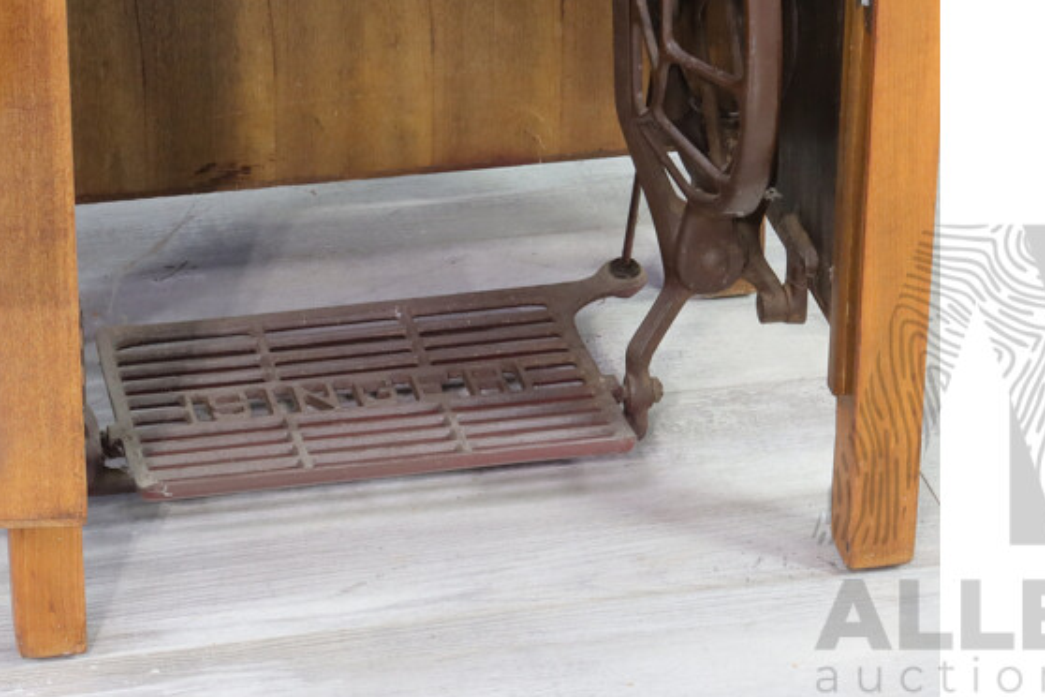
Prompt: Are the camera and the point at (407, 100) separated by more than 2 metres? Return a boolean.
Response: true

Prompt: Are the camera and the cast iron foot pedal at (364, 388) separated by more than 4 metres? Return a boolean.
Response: false

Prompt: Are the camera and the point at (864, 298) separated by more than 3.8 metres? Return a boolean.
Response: false

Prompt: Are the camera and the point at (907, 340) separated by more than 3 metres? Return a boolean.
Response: false

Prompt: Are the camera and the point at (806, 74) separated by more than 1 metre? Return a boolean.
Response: true

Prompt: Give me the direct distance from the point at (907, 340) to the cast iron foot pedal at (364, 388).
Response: 45.3 centimetres

